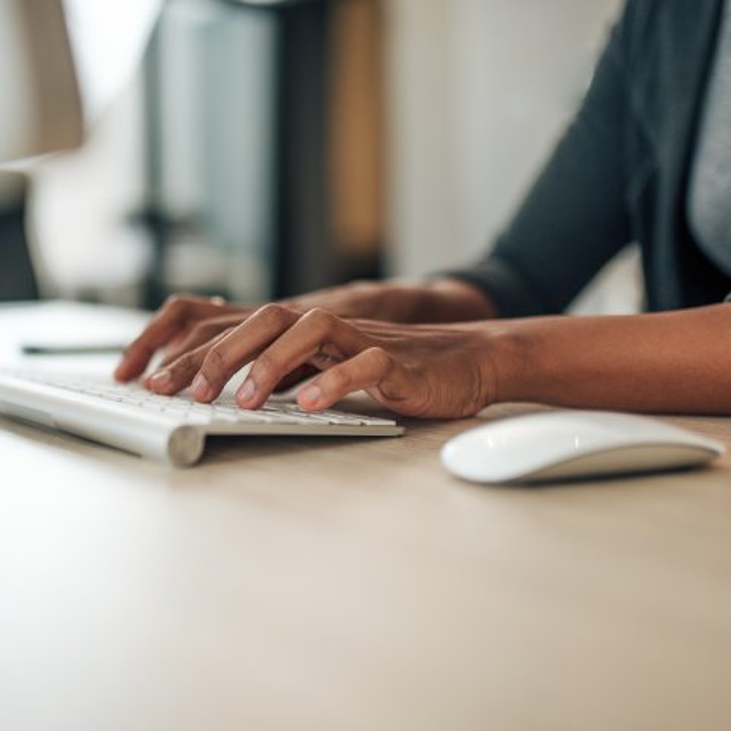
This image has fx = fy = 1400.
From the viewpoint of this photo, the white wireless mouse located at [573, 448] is 54 cm away.
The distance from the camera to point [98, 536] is 51 cm.
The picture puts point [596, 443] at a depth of 54 cm.
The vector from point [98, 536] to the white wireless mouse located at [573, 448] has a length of 18 cm.
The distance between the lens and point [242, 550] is 49 cm.
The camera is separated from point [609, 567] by 48 cm.
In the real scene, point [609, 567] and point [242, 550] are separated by 13 cm, point to point.
